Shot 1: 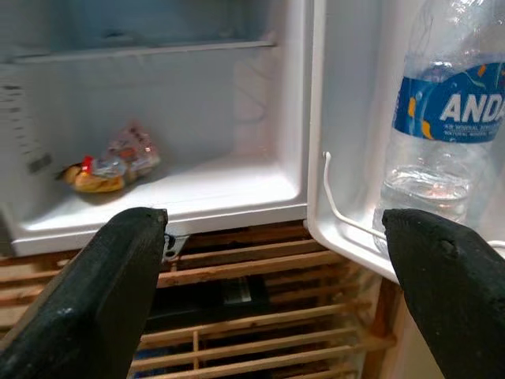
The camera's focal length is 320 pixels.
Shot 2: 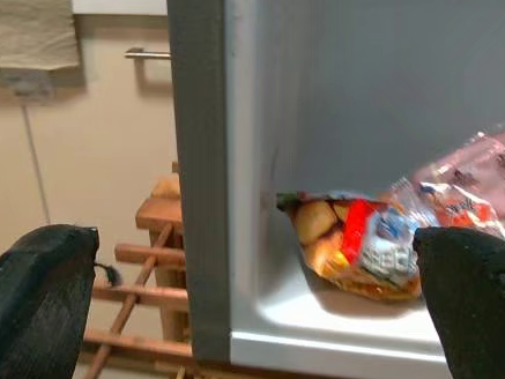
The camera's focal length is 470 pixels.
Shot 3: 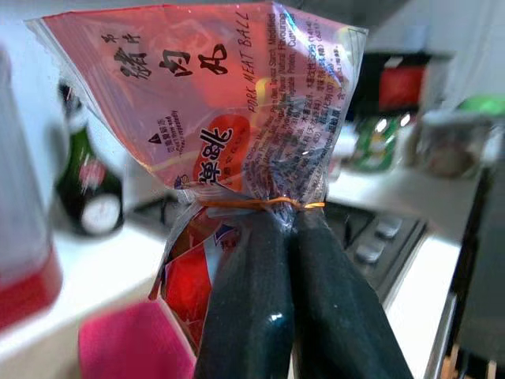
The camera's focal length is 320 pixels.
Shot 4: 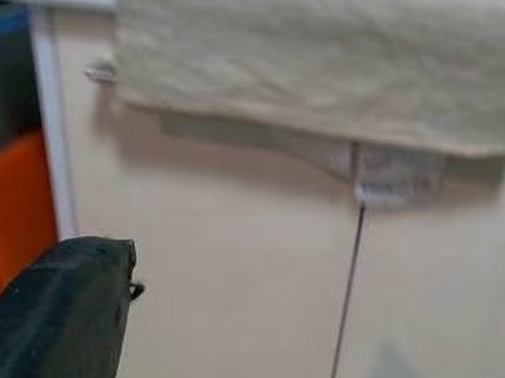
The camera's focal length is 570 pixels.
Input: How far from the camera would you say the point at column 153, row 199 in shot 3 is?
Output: Roughly 57.3 centimetres
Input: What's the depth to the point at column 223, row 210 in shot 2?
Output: Roughly 21.5 centimetres
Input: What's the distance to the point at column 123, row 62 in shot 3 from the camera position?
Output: Roughly 8.5 centimetres
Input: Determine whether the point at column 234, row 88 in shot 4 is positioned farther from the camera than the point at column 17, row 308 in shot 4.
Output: Yes
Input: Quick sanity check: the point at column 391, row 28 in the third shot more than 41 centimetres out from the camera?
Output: Yes
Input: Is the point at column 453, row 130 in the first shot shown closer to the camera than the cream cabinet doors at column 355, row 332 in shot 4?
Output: Yes
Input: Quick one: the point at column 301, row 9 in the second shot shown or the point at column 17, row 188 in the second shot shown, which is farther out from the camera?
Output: The point at column 17, row 188 in the second shot shown
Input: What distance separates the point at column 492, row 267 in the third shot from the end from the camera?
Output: Roughly 7.8 centimetres
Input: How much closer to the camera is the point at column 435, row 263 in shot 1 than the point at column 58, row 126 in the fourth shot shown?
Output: 42.6 centimetres
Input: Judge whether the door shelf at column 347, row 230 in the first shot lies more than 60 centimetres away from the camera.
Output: No
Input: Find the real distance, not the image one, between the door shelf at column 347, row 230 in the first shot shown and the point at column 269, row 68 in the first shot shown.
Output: Roughly 30.4 centimetres
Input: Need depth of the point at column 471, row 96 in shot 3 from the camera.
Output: Roughly 86.7 centimetres
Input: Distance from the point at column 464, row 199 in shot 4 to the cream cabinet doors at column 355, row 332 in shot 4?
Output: Roughly 17.3 centimetres
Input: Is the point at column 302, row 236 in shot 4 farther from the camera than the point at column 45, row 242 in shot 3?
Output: Yes
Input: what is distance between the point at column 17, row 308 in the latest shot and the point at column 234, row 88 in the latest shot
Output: Roughly 36.1 centimetres
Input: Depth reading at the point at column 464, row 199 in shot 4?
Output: Roughly 44.3 centimetres
